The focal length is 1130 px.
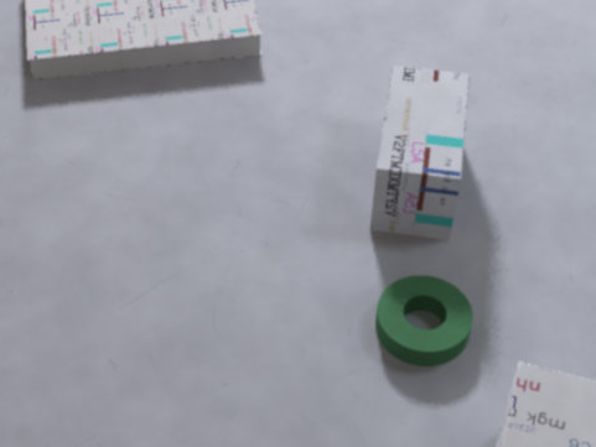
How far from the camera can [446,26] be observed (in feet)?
3.580

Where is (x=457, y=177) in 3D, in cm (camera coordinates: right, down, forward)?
(12.0, -3.5, 85.9)

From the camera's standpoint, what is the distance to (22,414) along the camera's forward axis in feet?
2.608

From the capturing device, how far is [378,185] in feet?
2.875

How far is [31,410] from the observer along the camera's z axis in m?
0.797

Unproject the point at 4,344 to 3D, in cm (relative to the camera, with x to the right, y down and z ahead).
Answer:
(-22.0, 9.1, 83.4)

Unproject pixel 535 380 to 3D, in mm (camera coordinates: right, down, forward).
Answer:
(150, 99, 723)

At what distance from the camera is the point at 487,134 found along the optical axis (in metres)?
0.994

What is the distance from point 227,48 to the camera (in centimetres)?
104.5

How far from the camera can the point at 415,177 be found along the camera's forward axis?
86.4 cm

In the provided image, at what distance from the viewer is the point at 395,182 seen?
2.859ft

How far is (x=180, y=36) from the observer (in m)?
1.034
